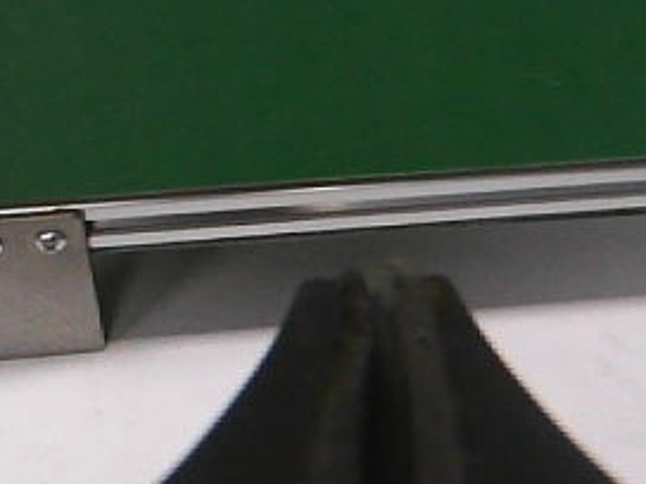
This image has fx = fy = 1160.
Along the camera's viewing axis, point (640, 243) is 39 cm out.
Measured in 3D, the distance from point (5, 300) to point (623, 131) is 18 cm.
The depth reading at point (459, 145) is 32 cm.
